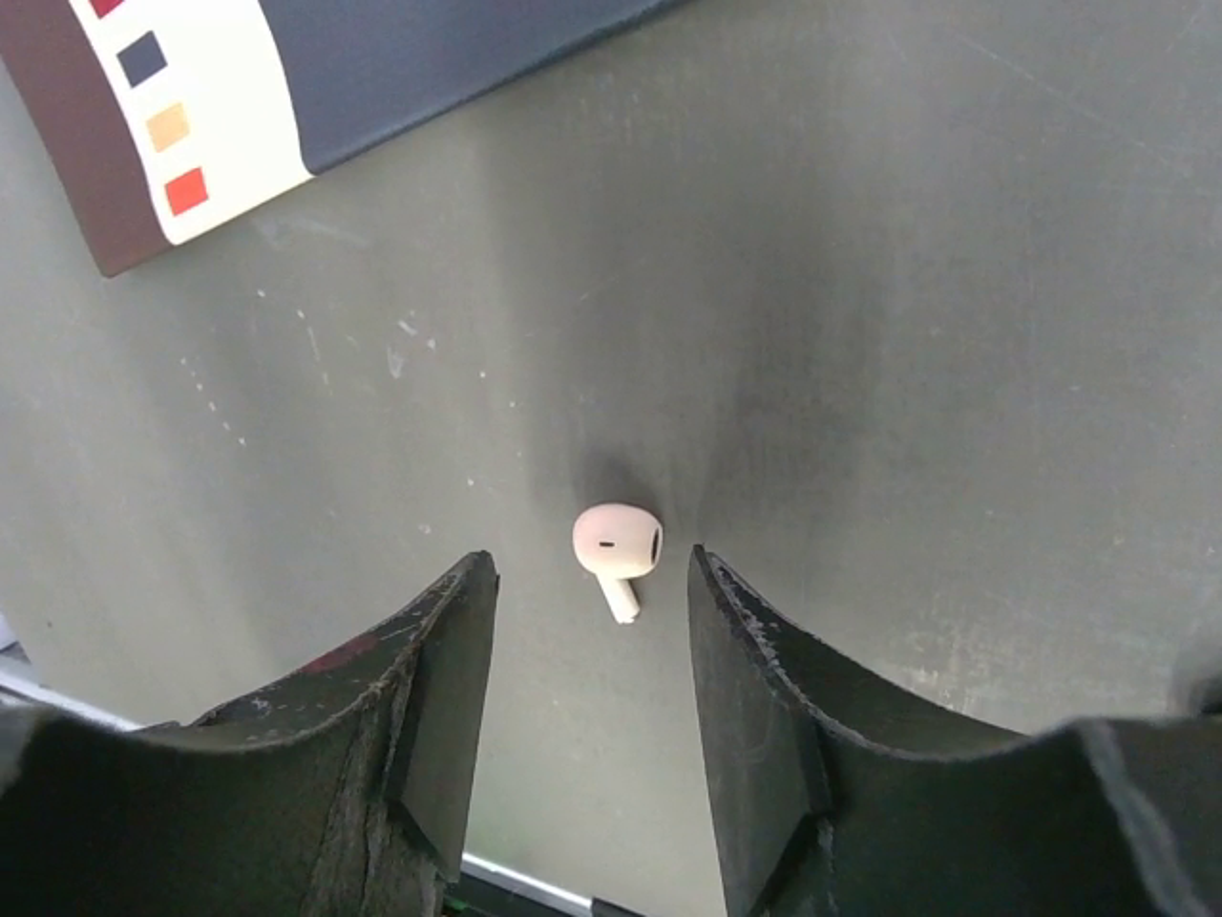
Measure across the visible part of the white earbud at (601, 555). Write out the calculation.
Physical size ~ 1.7 cm
Endpoints: (573, 545), (648, 573)
Size in pixels = sqrt((648 - 573)**2 + (573 - 545)**2) = 80 px
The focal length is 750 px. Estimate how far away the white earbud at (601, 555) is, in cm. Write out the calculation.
Depth = focal length * physical size / size in pixels = 750 * 1.7 / 80 = 15.9 cm
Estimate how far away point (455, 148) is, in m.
0.14
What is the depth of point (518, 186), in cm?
13.7
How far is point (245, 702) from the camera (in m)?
0.08
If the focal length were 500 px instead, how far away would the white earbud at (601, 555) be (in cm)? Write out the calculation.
Depth = focal length * physical size / size in pixels = 500 * 1.7 / 80 = 10.6 cm
